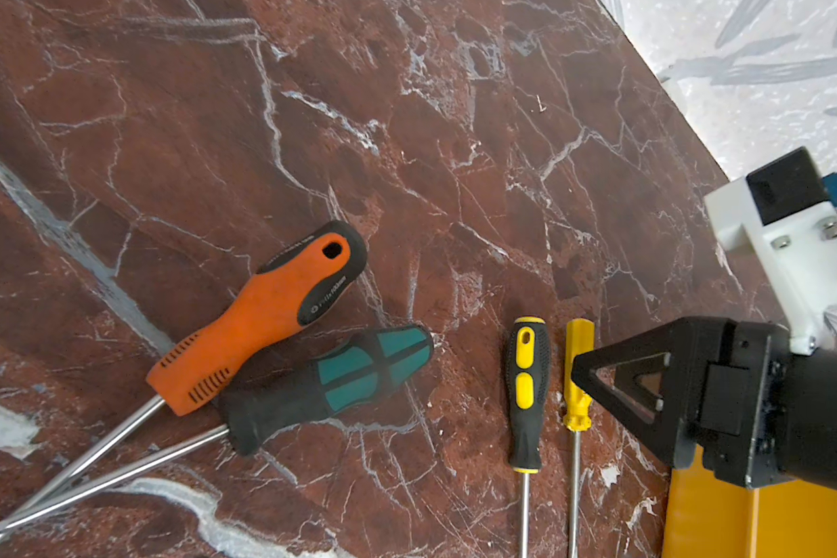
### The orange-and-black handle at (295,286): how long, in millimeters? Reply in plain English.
About 96 millimeters.

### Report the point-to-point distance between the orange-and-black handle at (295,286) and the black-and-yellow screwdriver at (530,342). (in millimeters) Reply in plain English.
approx 142 millimeters

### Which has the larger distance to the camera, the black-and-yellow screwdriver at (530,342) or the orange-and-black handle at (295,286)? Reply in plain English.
The black-and-yellow screwdriver is deeper.

